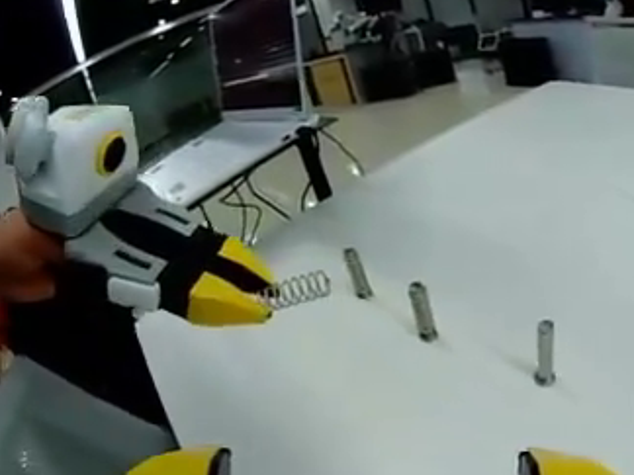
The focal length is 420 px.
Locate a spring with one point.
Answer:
[294, 290]

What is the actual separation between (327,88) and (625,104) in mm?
4884

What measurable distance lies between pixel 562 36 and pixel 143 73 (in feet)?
17.515

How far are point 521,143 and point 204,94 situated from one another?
566.6 cm

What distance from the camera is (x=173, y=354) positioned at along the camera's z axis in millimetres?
466

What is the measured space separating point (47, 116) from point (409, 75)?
16.938ft

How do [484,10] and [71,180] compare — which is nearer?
[71,180]

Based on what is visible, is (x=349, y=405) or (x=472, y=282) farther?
(x=472, y=282)

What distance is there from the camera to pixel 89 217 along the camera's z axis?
0.224m

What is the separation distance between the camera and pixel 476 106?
3.684 metres

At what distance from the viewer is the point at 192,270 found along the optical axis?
0.237 meters

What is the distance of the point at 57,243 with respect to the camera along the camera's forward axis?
226 mm

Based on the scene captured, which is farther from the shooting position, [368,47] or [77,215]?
[368,47]

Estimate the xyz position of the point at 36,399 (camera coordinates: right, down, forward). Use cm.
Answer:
(-22.8, 12.0, 25.5)

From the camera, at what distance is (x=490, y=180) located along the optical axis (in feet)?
1.880

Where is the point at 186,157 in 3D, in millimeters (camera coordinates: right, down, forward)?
(-237, -147, 718)

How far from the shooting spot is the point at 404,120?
3988 mm

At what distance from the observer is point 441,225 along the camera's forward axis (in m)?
0.508
